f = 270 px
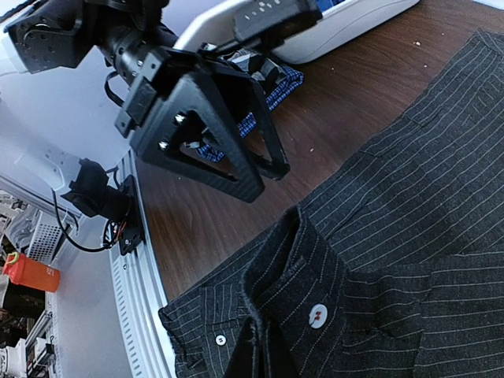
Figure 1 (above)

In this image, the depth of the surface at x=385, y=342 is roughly 175 millimeters.
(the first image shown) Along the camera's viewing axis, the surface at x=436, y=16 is 303 millimeters out.
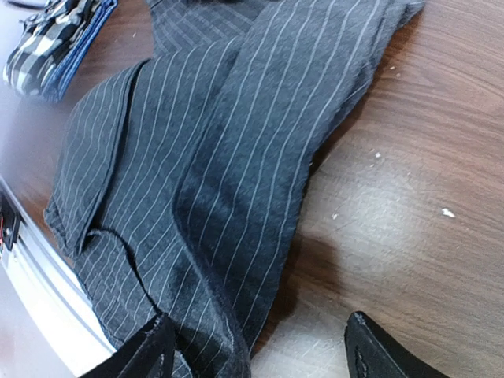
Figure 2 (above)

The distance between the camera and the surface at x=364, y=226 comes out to 157 millimeters.
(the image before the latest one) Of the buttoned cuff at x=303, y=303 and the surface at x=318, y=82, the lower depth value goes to the buttoned cuff at x=303, y=303.
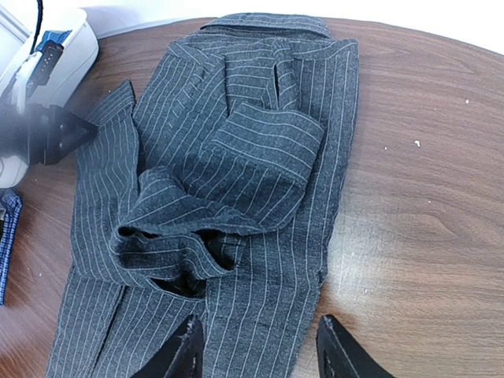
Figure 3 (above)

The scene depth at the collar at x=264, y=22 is 272 millimeters.
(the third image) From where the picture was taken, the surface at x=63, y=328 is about 237 millimeters away.
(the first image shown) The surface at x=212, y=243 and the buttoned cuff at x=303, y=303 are 256 millimeters apart.
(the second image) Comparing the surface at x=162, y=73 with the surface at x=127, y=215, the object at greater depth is the surface at x=127, y=215.
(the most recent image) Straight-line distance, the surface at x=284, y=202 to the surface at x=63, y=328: 306 millimeters.
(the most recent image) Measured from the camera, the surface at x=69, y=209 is 286 millimeters away.
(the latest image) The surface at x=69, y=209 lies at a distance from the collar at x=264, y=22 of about 334 millimeters.
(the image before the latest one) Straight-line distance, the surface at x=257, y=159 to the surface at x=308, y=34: 79 millimeters.
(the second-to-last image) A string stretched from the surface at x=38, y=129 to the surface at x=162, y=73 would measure 331 millimeters.
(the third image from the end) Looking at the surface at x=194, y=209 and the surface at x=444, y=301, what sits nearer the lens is the surface at x=444, y=301.
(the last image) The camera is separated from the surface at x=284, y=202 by 196 millimeters.
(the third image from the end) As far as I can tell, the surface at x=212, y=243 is 351 millimeters from the camera.
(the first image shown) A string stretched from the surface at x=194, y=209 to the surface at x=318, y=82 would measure 272 millimeters.
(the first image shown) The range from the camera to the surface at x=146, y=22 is 162 millimeters.
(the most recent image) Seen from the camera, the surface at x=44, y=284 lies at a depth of 265 millimeters.
